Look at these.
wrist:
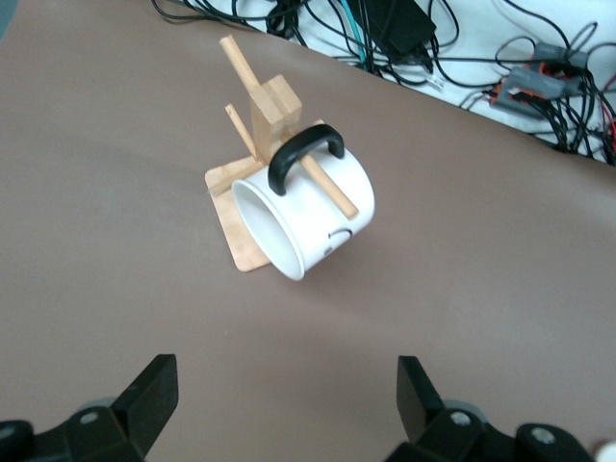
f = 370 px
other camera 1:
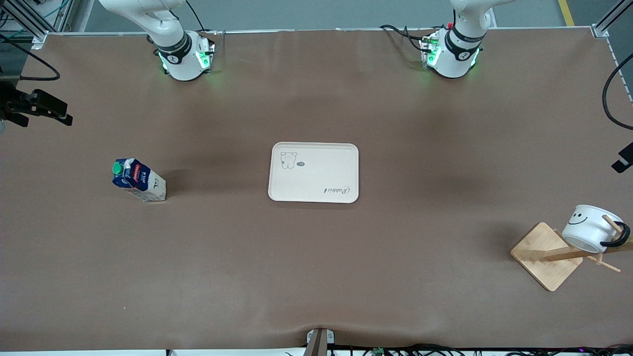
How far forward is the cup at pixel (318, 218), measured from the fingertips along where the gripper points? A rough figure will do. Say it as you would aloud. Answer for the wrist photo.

twelve centimetres

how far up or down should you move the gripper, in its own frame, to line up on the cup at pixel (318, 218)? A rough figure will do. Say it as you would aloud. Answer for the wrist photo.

six centimetres up

